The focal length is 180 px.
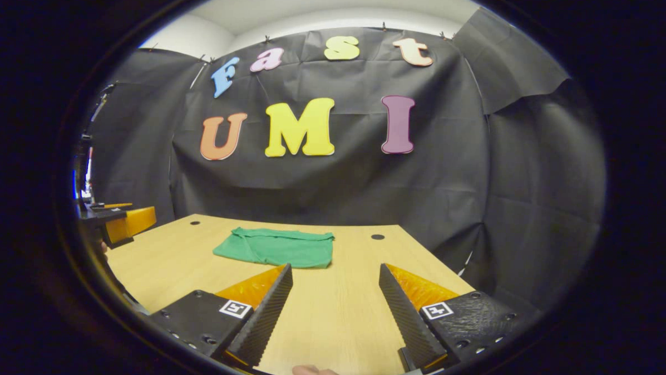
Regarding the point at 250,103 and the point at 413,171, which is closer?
the point at 413,171

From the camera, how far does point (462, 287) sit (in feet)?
0.87

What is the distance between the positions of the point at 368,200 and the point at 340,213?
147 mm

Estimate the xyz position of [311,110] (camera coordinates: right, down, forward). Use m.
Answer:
(-0.104, -0.410, 0.763)

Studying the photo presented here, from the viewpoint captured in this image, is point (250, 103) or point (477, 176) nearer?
point (477, 176)

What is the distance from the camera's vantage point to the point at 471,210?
62.5 cm

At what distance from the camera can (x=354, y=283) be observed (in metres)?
0.36

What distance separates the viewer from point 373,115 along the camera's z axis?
2.337 feet

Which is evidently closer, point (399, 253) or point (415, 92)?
point (399, 253)

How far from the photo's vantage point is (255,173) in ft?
2.67

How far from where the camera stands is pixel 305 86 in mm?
755

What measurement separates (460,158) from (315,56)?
0.96m

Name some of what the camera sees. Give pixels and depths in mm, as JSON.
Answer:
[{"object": "shirt", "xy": [278, 247], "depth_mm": 528}]

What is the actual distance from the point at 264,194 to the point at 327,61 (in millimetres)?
871

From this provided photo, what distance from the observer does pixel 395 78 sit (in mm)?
685

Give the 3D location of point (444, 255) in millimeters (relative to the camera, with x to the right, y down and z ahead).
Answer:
(541, 376, 684)

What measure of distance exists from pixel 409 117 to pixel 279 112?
614 mm

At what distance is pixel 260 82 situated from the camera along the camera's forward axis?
777 millimetres
